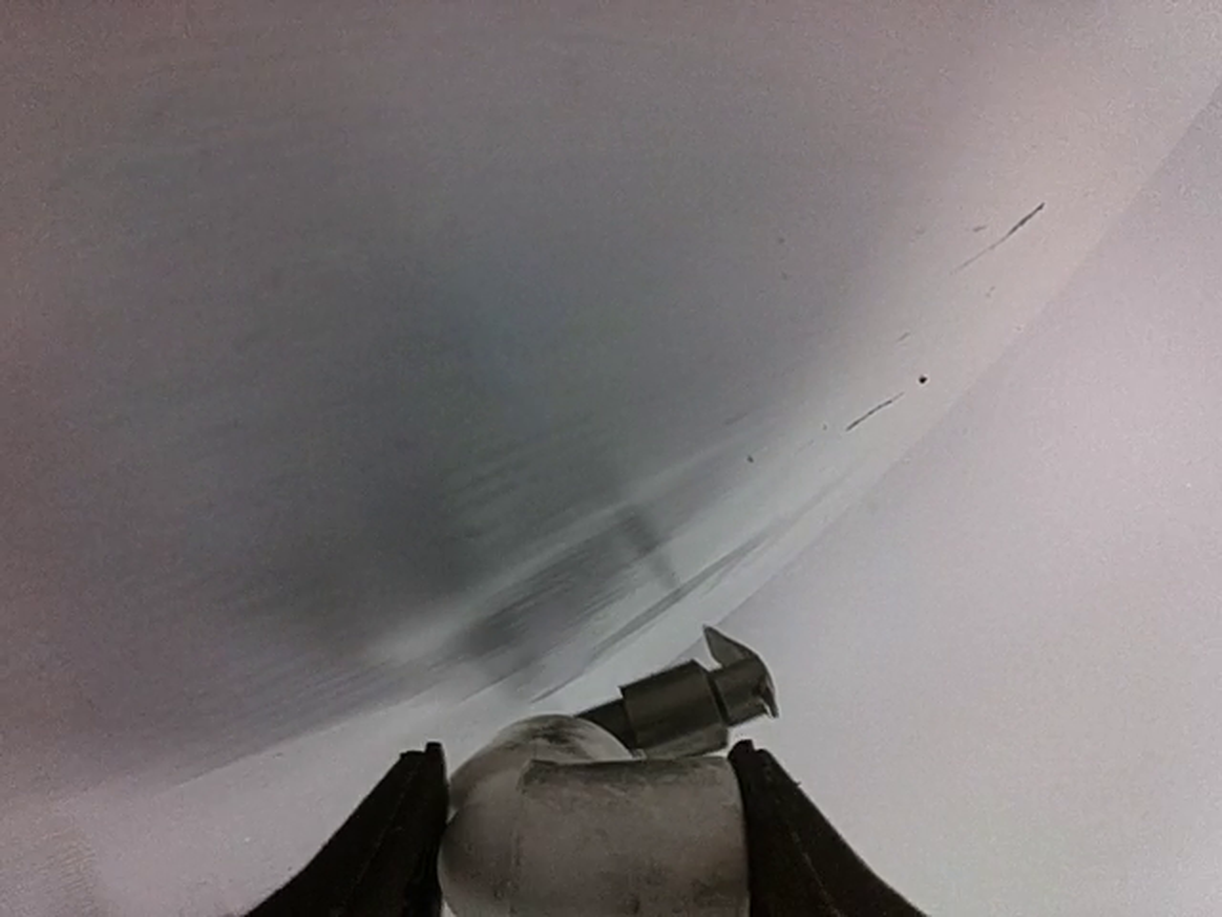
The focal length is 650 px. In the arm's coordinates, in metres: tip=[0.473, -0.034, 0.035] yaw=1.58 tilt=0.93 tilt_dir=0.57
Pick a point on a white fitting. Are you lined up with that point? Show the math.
White fitting: pixel (592, 837)
Going straight down, the gripper lands at: (478, 611)
Offset right in the image ≈ -0.003 m
Offset up in the image ≈ 0.021 m (as if seen from straight overhead; perspective puts the point's pixel below the landing spot)
Image right, in the arm's axes = (cos(yaw), sin(yaw)) = (cos(1.58), sin(1.58)) = (-0.009, 1.000)
Image up, in the arm's axes = (-sin(yaw), cos(yaw)) = (-1.000, -0.009)
Move = offset right × image right + offset up × image up = -0.003 × (-0.009, 1.000) + 0.021 × (-1.000, -0.009) = (-0.021, -0.003) m
Goal = tip + move = (0.473, -0.034) + (-0.021, -0.003) = (0.452, -0.037) m
Length of the move = √((-0.021)² + (-0.003)²) = 0.021 m
Lined up (within 0.02 m)? 0.021 ≥ 0.02, so no
